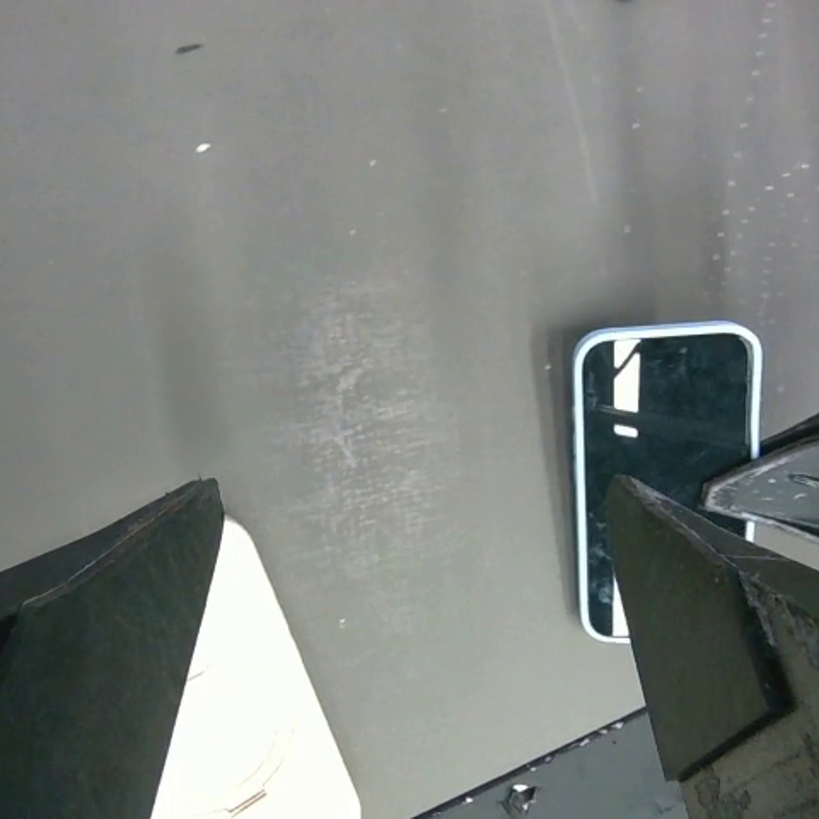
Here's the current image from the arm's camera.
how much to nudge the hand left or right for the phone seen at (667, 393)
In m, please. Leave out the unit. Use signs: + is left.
-0.116
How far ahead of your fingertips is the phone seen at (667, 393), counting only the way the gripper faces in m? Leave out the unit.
0.119
